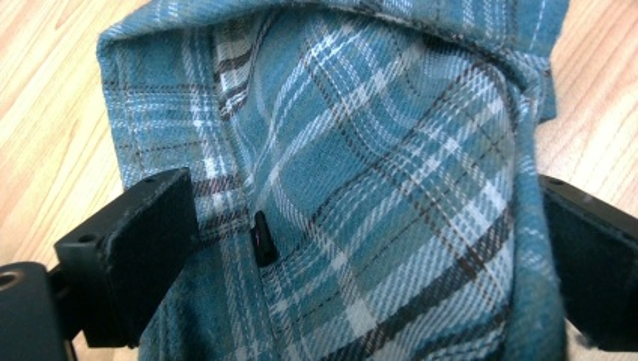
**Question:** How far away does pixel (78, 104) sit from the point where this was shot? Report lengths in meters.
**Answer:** 0.200 m

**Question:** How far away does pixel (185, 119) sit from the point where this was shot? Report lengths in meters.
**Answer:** 0.137 m

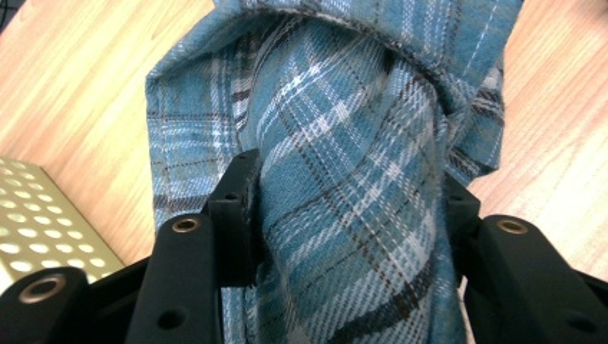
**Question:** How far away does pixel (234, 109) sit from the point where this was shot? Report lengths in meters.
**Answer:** 0.137 m

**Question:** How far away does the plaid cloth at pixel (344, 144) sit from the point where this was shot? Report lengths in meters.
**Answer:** 0.080 m

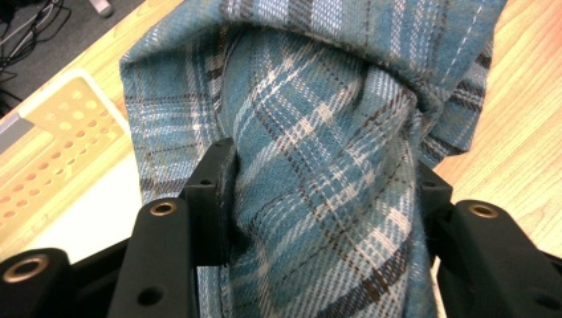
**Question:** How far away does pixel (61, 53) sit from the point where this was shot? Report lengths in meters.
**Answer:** 1.547 m

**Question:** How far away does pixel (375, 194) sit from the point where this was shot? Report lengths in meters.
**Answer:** 0.072 m

